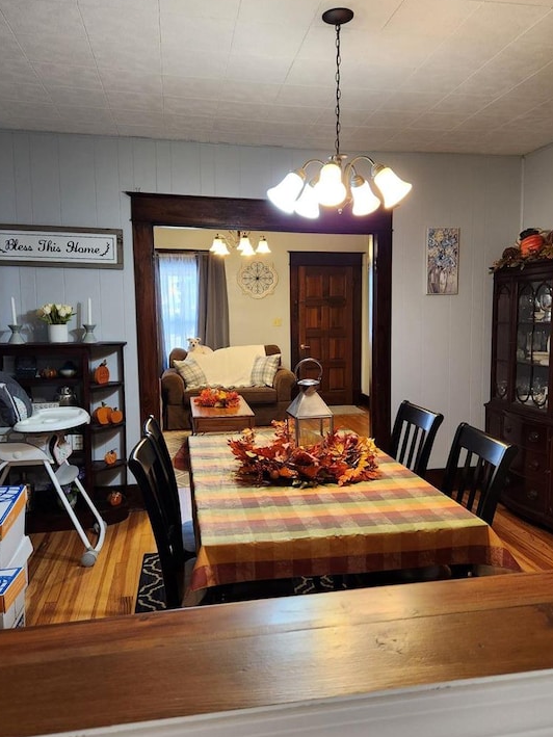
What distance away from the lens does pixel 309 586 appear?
8.91ft

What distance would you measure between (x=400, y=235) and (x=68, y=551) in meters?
3.14

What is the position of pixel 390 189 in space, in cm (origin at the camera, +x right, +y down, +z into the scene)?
(44, -69, 204)

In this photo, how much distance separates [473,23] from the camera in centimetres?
214

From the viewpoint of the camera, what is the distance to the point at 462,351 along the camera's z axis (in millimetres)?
4175

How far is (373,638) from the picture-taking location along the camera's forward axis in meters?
0.71

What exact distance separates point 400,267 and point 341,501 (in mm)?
2629

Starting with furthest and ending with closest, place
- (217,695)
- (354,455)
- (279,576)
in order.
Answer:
1. (354,455)
2. (279,576)
3. (217,695)

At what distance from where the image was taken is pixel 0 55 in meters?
2.41

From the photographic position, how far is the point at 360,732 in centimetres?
60

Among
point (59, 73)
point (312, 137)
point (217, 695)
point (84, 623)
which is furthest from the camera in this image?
point (312, 137)

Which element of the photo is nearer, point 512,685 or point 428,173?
point 512,685

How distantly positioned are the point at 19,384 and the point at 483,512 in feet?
9.11

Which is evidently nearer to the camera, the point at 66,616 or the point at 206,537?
the point at 206,537

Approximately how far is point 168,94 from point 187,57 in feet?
1.49

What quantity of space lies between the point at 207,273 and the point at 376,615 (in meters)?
7.16

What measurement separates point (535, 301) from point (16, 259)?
3481 millimetres

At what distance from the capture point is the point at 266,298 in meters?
7.72

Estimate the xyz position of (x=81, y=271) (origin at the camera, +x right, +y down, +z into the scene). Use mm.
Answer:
(-1334, -664, 3649)

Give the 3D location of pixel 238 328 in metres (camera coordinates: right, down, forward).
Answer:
(-0.55, -0.58, 7.75)

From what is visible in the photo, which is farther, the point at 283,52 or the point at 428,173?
the point at 428,173

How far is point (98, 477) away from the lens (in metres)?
3.83

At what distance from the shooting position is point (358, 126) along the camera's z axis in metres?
3.36
